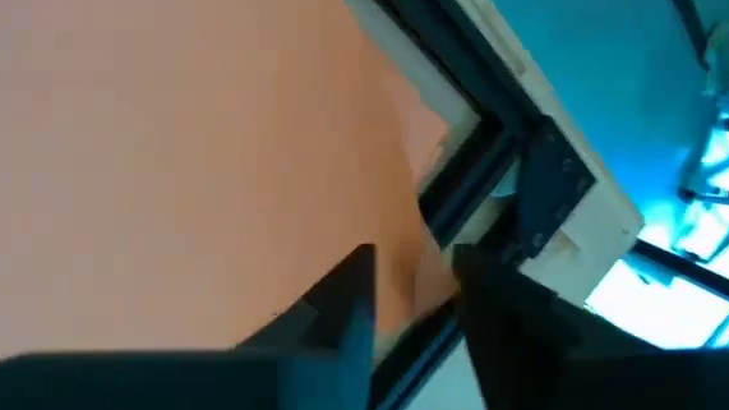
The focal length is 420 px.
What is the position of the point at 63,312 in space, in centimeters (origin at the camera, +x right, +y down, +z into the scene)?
(-11.3, 4.0, 15.8)

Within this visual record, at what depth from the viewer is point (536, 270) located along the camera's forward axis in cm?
22.8

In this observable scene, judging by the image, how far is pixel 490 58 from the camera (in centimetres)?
16.8

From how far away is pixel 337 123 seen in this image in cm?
16.9

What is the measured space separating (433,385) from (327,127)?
16.0cm

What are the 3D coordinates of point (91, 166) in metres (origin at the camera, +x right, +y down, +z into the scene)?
(-0.093, -0.013, 0.144)

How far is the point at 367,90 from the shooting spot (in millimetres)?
167

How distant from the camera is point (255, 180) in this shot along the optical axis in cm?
16.6

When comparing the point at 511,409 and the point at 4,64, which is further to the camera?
the point at 4,64

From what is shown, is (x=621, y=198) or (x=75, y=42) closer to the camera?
(x=75, y=42)

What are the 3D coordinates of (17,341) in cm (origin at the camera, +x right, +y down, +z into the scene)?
(-12.8, 5.0, 15.6)

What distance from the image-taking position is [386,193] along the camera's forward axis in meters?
0.188

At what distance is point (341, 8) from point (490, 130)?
0.275 ft

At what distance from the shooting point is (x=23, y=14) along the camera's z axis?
4.83 inches

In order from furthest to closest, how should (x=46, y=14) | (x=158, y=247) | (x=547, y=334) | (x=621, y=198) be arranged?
(x=621, y=198) → (x=158, y=247) → (x=46, y=14) → (x=547, y=334)

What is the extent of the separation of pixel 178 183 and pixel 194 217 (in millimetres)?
15

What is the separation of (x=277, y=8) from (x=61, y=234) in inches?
4.33

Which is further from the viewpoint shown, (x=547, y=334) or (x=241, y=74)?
(x=241, y=74)

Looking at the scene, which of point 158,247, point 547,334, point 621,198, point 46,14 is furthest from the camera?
point 621,198

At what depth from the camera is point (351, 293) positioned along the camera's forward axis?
7.5 centimetres

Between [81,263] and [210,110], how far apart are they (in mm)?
74

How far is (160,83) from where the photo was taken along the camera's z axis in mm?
141

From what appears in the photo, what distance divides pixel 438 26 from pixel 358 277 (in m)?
0.115
